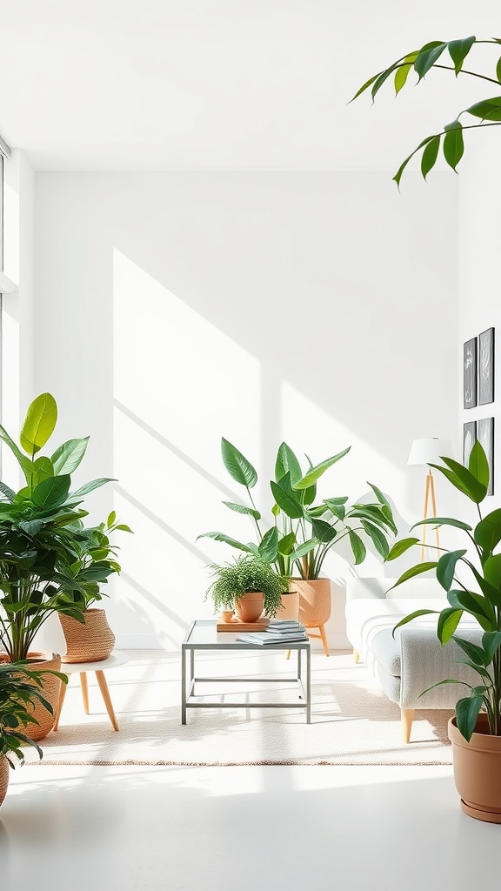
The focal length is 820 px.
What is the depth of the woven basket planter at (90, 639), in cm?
366.6
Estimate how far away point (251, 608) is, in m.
4.09
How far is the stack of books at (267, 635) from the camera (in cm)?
384.8
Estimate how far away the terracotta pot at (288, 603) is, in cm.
494.1
